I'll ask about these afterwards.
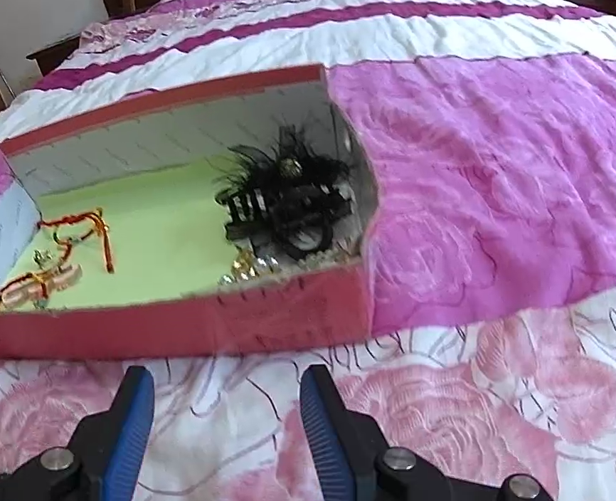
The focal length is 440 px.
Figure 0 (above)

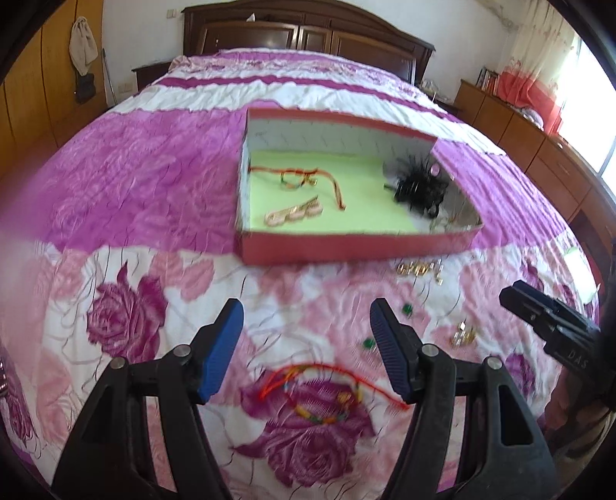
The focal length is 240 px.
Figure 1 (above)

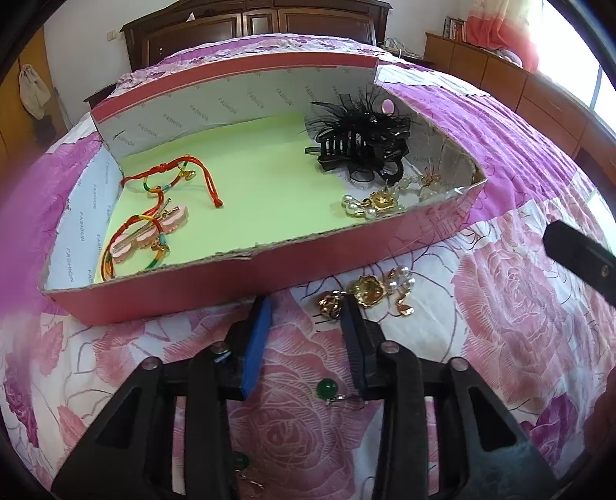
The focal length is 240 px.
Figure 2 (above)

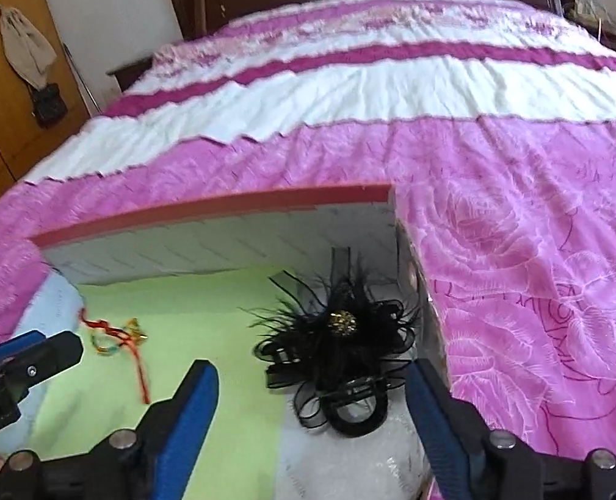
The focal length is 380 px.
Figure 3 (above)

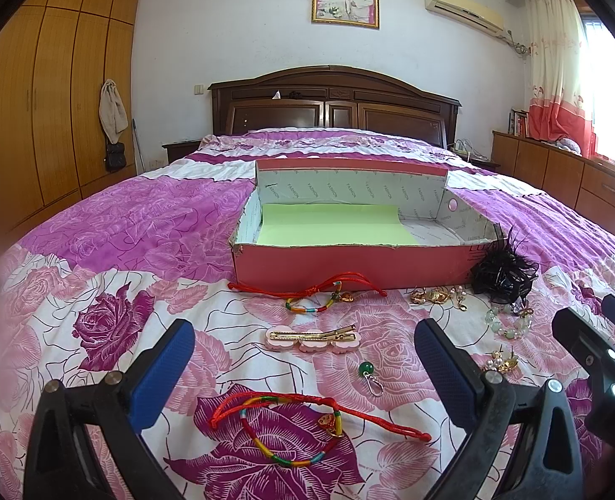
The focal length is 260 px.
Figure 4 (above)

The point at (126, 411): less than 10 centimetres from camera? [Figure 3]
Nope.
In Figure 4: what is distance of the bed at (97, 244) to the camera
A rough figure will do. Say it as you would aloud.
Twenty-six centimetres.
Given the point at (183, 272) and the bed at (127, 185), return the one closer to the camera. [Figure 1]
The point at (183, 272).
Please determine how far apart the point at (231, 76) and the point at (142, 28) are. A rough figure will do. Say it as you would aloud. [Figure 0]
One hundred seventeen centimetres.
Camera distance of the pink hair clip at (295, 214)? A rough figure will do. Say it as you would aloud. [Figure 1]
Twenty-four centimetres.
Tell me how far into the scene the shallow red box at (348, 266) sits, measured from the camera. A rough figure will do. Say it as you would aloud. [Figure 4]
Twenty centimetres.
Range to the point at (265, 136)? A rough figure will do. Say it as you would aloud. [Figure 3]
Forty-five centimetres.
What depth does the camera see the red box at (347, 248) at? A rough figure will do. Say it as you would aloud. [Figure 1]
Twenty centimetres.
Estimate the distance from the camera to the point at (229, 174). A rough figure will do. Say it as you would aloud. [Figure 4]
Sixty-two centimetres.
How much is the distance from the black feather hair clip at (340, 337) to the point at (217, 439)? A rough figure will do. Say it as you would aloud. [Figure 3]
Nine centimetres.
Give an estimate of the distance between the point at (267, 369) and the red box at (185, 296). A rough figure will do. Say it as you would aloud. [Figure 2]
Five centimetres.
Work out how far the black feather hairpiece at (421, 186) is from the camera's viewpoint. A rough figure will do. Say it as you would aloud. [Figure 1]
Twenty-eight centimetres.
